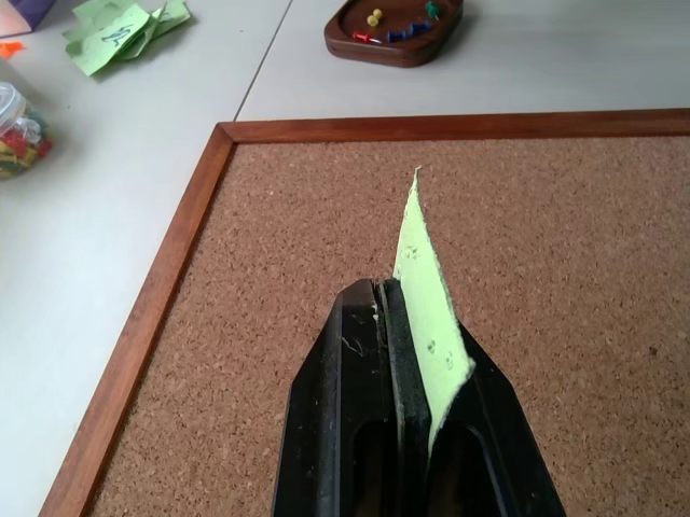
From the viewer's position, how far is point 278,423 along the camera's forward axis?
16.6 cm

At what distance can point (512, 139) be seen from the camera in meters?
0.224

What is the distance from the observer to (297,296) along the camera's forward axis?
7.73 inches

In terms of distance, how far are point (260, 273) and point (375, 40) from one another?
0.653 feet

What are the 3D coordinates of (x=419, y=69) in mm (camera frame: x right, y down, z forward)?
(51, -130, 287)

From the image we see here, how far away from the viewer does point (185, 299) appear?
8.10 inches

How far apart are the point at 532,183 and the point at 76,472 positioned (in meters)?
0.236

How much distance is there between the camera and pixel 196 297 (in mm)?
206

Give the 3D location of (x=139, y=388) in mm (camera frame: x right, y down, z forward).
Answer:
(-90, 56, 185)

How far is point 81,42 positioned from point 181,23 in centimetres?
9.6

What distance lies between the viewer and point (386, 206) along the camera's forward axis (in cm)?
21.6

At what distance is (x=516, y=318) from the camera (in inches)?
6.79

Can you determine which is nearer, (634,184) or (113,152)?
(634,184)

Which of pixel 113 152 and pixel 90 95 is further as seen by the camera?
pixel 90 95

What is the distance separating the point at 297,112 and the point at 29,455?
242 millimetres

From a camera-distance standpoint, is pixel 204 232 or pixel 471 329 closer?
pixel 471 329

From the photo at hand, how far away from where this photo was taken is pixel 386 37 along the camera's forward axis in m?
0.299
